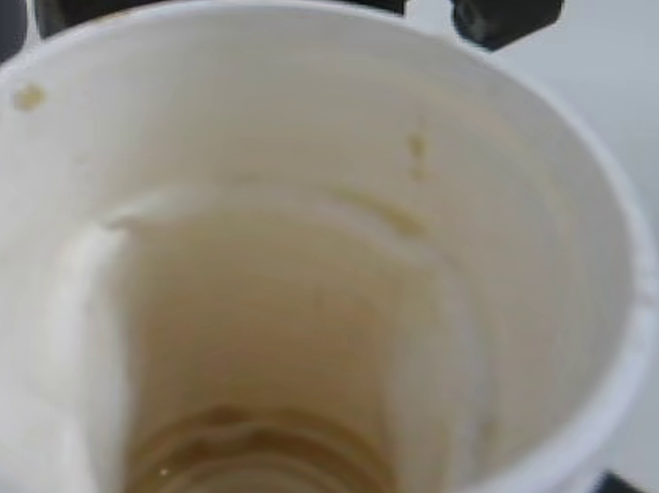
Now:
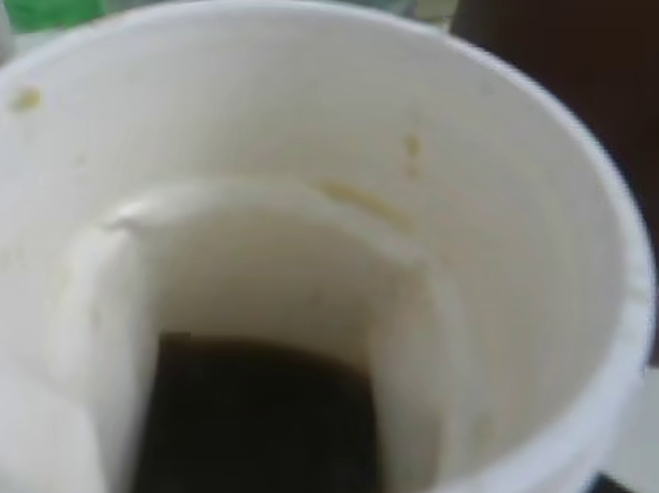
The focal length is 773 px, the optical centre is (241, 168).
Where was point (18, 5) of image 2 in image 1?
out of view
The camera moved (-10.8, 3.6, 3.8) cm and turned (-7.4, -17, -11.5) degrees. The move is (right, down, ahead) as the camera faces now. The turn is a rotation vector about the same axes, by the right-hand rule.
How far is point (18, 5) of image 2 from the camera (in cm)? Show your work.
Match in image 1: out of view, so can't triangulate
Estimated depth ≈ 27.7 cm
